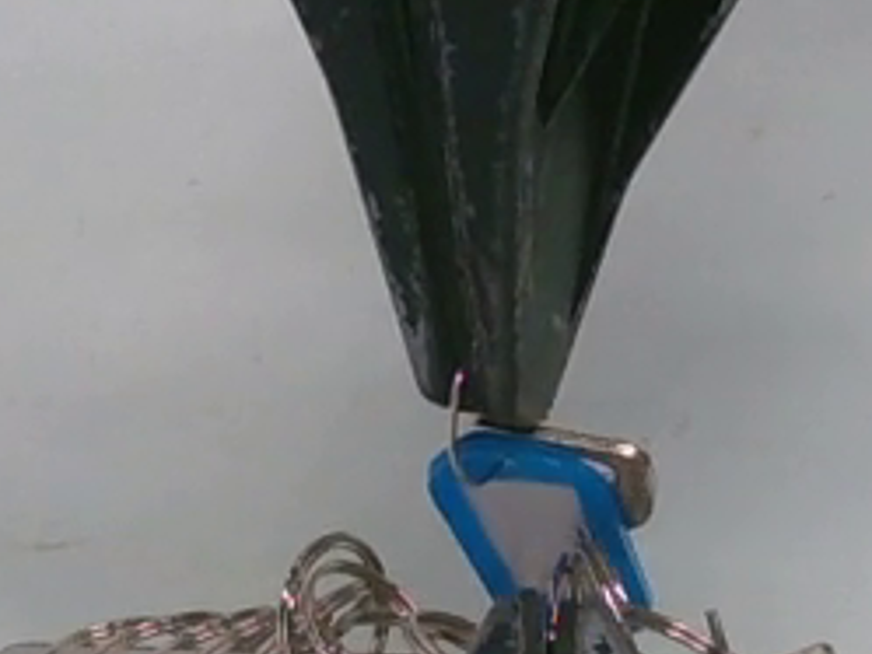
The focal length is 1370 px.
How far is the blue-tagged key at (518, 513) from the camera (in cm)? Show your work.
Actual span ≈ 2.3 cm
Edge pixels: (442, 512), (641, 517)
Span in the image = √((641 − 442)² + (517 − 512)²) = 199 px
Depth = focal length × actual span / span in the image = 1370 × 2.3 / 199 = 15.8 cm
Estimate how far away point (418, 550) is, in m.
0.27
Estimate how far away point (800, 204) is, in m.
0.29
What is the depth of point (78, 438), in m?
0.29
